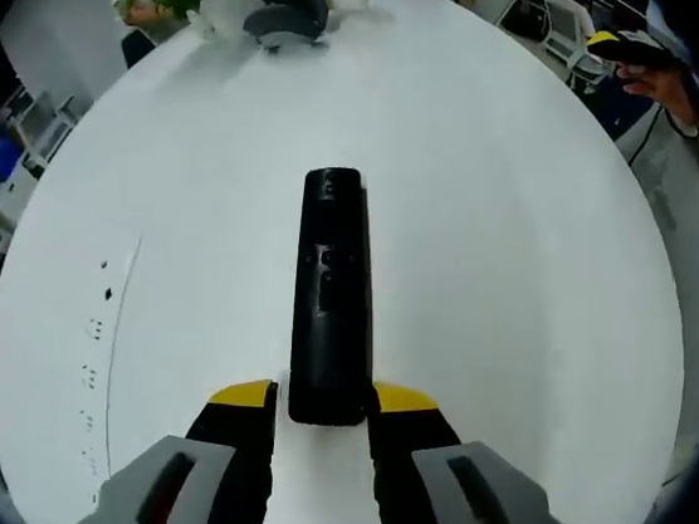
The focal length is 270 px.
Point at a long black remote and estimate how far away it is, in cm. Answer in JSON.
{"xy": [330, 366], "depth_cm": 11.6}
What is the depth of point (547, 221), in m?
0.153
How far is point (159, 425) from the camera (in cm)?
12.5
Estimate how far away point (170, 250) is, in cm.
18.4
